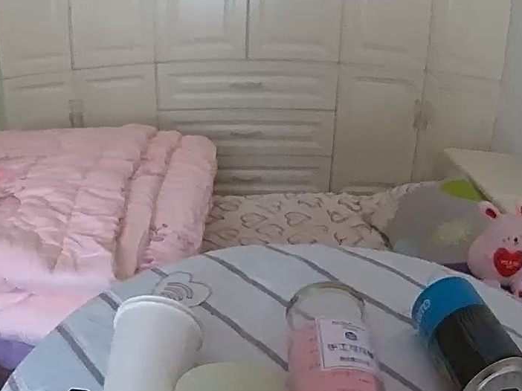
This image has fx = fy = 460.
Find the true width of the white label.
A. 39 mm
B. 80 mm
A. 39 mm
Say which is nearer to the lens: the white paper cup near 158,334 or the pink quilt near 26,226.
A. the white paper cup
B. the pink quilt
A. the white paper cup
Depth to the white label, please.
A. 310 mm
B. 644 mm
A. 310 mm
